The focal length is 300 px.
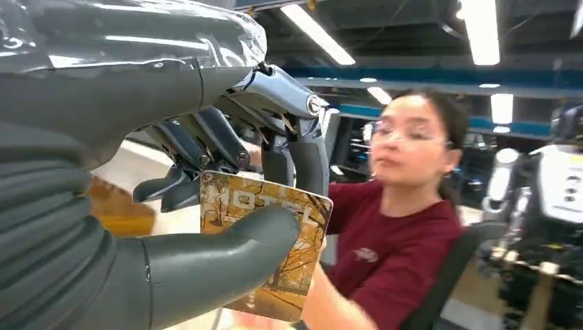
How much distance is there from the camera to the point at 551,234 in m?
1.447

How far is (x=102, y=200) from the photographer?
742 millimetres

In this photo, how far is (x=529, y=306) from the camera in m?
1.545

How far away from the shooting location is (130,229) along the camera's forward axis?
750 millimetres

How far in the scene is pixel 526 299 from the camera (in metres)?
1.547

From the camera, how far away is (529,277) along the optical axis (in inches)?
60.52

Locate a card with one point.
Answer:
(301, 265)
